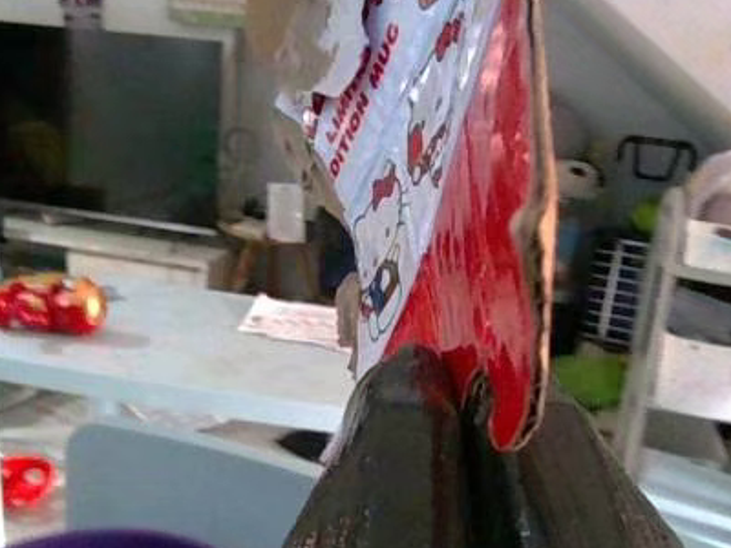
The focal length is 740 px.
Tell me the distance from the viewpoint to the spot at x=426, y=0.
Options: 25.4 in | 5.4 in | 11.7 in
5.4 in

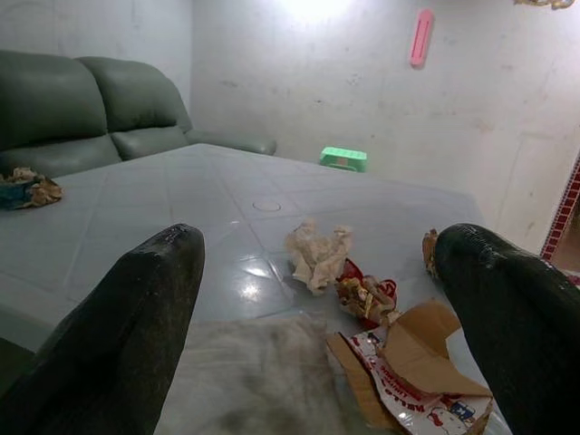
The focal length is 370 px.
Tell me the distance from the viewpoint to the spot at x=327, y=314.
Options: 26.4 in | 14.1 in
14.1 in

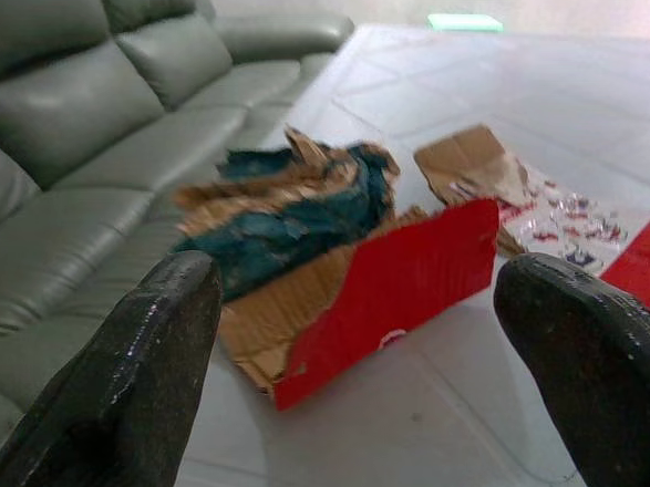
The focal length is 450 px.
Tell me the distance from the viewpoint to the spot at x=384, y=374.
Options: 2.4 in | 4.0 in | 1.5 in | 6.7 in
6.7 in

